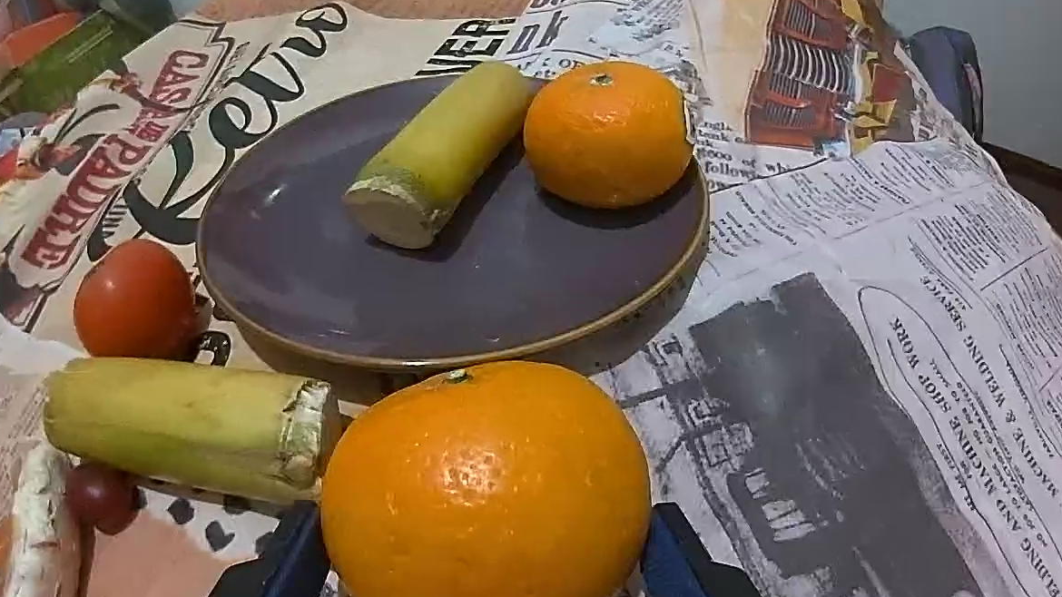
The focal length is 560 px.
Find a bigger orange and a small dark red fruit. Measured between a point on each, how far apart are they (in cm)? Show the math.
Bigger orange: pixel (486, 505), depth ≈ 8.9 cm
Small dark red fruit: pixel (101, 494), depth ≈ 14.0 cm
Difference in the image plane ≈ 11.7 cm
Depth difference = 14.0 - 8.9 = 5.1 cm
Straight-line distance = √(difference in the image plane² + depth difference²) = √(11.7² + 5.1²) = 12.8 cm
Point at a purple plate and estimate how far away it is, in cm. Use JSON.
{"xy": [497, 283], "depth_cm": 18.0}
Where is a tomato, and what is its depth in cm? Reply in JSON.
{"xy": [133, 298], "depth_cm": 16.4}
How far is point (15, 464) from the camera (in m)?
0.165
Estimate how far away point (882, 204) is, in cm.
18.1
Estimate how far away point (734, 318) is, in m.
0.163
